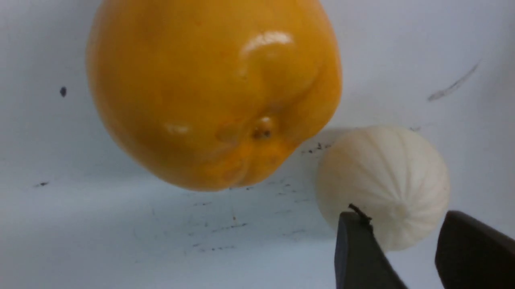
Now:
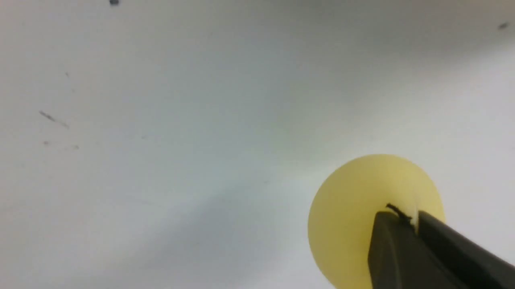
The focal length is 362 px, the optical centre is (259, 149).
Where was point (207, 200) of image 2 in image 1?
out of view
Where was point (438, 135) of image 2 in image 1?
out of view
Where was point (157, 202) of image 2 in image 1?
out of view
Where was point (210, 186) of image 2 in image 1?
out of view
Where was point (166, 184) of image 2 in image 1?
out of view
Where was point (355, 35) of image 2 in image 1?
out of view
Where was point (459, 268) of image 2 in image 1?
on the gripper
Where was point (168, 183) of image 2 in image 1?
out of view
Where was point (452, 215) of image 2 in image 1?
out of view
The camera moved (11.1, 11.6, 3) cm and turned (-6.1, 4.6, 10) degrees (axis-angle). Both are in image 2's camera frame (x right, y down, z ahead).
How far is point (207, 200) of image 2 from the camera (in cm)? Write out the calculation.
Match in image 1: out of view, so can't triangulate
Estimated depth ≈ 18.5 cm
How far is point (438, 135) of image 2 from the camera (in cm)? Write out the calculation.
Match in image 1: out of view, so can't triangulate
Estimated depth ≈ 18.0 cm
